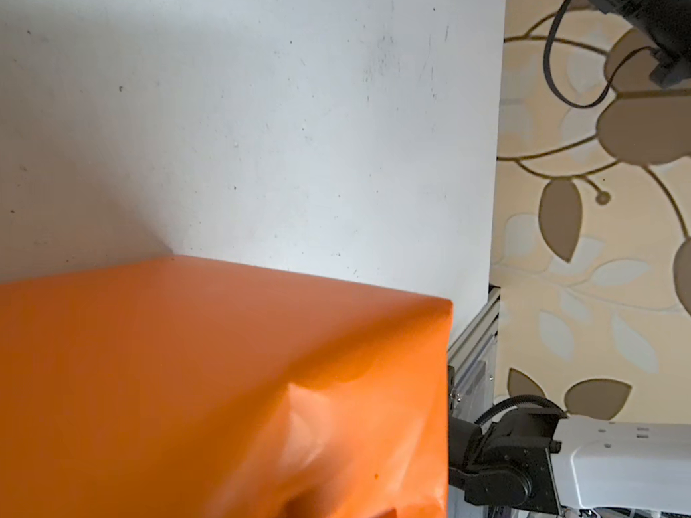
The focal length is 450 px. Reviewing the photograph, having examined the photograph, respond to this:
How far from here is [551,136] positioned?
0.607 meters

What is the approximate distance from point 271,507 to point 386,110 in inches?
12.03

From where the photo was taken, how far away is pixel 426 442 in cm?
11.9

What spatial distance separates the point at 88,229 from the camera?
17.2 centimetres

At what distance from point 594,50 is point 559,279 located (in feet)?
0.914

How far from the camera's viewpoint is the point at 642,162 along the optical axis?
21.87 inches

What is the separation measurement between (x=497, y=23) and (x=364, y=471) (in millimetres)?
540

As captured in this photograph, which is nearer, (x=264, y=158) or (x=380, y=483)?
(x=380, y=483)

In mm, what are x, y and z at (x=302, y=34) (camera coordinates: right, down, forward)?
(-24, -115, 259)

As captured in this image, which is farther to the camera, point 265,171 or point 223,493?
point 265,171

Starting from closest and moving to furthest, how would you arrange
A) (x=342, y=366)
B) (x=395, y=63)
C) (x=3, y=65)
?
1. (x=342, y=366)
2. (x=3, y=65)
3. (x=395, y=63)

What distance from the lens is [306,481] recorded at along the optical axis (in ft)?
0.282

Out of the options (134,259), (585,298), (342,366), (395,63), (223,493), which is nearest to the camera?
(223,493)

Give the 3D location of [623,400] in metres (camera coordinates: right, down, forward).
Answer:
(0.415, 0.198, 0.641)

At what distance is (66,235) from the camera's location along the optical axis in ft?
0.544

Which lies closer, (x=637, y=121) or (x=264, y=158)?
(x=264, y=158)

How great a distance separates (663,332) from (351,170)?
0.528 metres

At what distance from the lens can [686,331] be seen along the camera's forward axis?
0.572 metres

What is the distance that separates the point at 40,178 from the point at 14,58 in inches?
1.37

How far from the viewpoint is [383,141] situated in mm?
347

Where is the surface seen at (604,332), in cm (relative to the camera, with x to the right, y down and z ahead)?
(37.6, 10.1, 63.2)

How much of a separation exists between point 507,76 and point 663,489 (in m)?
0.494

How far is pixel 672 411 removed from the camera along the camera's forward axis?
607mm
